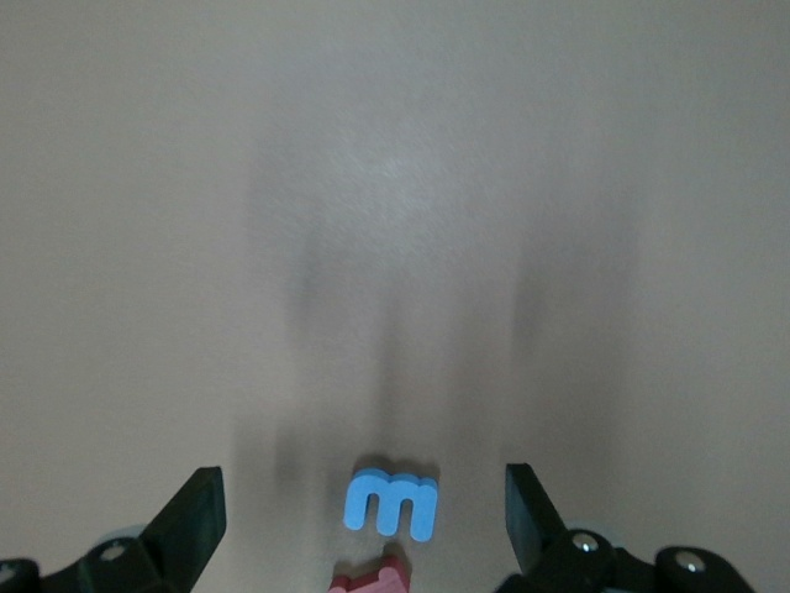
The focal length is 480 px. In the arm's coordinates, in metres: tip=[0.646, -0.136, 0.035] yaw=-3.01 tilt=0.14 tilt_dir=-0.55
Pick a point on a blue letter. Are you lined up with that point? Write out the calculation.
Blue letter: at (393, 488)
Spot straight below the gripper: (380, 437)
Offset right in the image: about 0.006 m
Offset up in the image: about -0.019 m
Image right, in the arm's axes = (cos(yaw), sin(yaw)) = (cos(-3.01), sin(-3.01)) = (-0.991, -0.131)
Image up, in the arm's axes = (-sin(yaw), cos(yaw)) = (0.131, -0.991)
Move = offset right * image right + offset up * image up = 0.006 * (-0.991, -0.131) + (-0.019) * (0.131, -0.991) = (-0.008, 0.018) m
Target = tip + move = (0.646, -0.136) + (-0.008, 0.018) = (0.638, -0.118) m
Distance to move = sqrt((-0.008)^2 + 0.018^2) = 0.01970 m
Lined up (within 0.02 m)? 0.01970 < 0.02, so yes
